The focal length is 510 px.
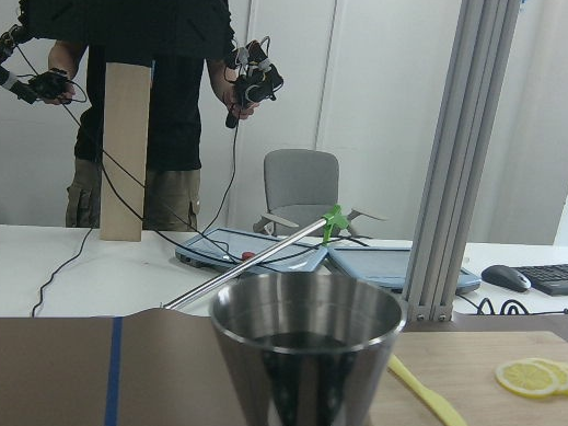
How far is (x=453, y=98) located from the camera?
0.610 meters

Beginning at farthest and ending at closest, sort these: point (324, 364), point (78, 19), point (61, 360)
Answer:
point (78, 19) → point (61, 360) → point (324, 364)

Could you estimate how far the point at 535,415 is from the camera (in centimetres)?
47.4

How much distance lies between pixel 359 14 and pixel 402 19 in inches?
9.29

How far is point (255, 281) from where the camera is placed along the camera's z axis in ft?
0.632

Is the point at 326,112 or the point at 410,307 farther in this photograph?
the point at 326,112

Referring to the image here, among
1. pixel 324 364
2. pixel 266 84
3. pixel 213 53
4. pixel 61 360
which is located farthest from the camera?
pixel 266 84

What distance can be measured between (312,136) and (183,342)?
2178 mm

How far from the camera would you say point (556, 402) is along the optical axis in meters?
0.502

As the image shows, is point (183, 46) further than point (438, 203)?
Yes

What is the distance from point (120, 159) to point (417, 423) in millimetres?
878

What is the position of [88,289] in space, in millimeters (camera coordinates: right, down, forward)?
(-349, 137, 895)

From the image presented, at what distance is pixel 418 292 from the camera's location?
2.181 feet

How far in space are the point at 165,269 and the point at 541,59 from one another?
7.338ft

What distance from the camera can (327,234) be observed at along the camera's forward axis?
128.1 cm

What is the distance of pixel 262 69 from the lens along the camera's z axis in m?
1.216

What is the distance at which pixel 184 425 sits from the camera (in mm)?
421

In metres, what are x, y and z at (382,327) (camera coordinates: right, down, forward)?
(0.034, 0.040, 0.177)

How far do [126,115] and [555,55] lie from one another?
2.154 meters

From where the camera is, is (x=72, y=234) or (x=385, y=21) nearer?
(x=72, y=234)

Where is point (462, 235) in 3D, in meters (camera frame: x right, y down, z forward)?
(0.226, 0.029, 0.655)

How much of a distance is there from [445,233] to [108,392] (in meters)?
0.433

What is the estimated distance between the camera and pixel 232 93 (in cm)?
137.3
